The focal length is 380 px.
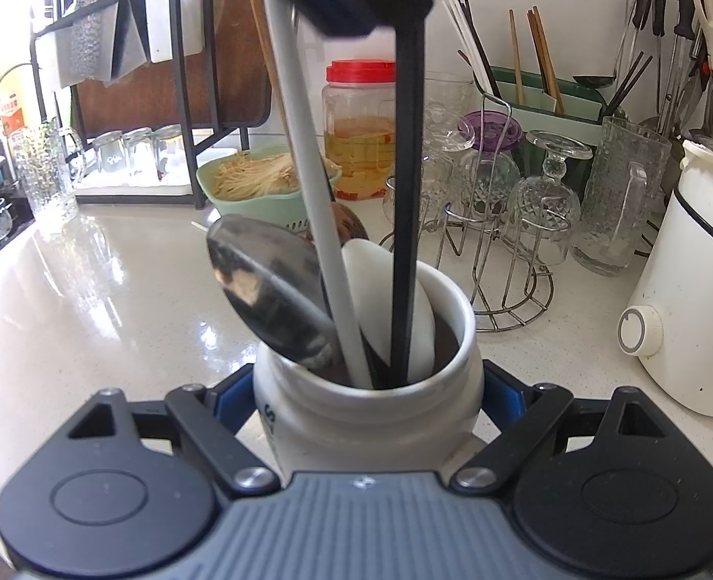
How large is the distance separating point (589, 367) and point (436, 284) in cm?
21.6

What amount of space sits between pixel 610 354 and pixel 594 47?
0.40 m

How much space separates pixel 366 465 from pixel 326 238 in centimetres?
6.0

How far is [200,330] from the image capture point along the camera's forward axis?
28.6cm

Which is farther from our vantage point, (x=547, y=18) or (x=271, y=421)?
(x=547, y=18)

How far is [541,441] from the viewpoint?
0.215 feet

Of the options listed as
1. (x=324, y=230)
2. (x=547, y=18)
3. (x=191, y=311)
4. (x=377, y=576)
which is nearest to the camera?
(x=377, y=576)

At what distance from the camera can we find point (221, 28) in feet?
1.31

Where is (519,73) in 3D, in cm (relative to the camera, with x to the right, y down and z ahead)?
(19.2, -25.3, 36.2)

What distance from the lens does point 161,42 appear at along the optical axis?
0.32 meters

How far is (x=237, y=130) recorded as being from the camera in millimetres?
520

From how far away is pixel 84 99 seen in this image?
44.7 cm

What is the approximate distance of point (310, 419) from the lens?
0.09m

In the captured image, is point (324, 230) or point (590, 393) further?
point (590, 393)

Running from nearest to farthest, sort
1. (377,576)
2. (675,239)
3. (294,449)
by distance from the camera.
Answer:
1. (377,576)
2. (294,449)
3. (675,239)

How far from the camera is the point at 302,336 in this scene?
0.09 metres

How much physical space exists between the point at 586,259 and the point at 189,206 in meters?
0.48

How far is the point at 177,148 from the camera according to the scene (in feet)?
1.50

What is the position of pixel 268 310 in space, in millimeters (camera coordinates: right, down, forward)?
(-20, 5, 86)

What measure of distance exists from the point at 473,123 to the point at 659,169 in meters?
0.19

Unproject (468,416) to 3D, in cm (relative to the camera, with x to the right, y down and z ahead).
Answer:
(3.2, 3.6, 10.1)

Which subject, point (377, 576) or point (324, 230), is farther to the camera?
point (324, 230)

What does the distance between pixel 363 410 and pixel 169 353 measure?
231mm
